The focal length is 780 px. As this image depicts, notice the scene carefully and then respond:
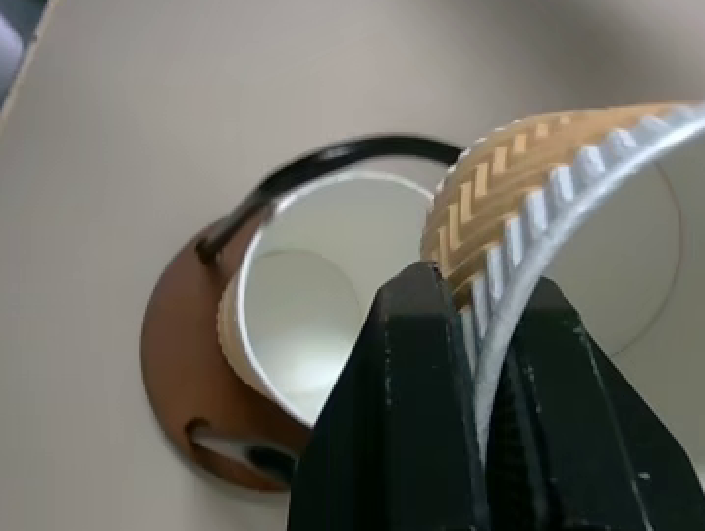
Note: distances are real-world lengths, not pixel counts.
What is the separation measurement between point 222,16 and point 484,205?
25.1 centimetres

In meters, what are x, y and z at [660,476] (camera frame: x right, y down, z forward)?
(0.025, 0.017, 0.063)

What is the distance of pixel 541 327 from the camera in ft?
0.234

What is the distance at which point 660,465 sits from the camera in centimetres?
6.3

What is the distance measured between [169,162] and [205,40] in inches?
2.07

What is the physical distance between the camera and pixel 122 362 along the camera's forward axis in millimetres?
277

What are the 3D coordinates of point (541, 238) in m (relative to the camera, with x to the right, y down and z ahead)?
(0.017, -0.002, 0.068)

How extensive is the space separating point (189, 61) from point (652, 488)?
0.272m

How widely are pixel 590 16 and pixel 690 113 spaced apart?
0.326 m

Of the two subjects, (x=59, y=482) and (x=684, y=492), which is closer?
(x=684, y=492)

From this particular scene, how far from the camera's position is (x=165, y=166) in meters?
0.292

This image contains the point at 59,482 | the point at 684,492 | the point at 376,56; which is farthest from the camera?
the point at 376,56

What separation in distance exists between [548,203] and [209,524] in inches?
9.40

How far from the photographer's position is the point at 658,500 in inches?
2.43

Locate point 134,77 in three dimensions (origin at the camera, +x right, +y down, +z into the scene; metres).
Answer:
(-0.083, -0.072, 0.292)

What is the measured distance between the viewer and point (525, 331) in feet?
0.233

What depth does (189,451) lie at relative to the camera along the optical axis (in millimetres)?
278

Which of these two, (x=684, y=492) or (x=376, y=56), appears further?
(x=376, y=56)

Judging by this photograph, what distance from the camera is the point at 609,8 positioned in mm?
371

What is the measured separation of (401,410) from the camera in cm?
6.3

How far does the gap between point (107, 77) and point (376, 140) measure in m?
0.153

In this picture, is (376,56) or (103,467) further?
(376,56)

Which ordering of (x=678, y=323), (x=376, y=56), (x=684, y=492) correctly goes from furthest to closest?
(x=376, y=56), (x=678, y=323), (x=684, y=492)
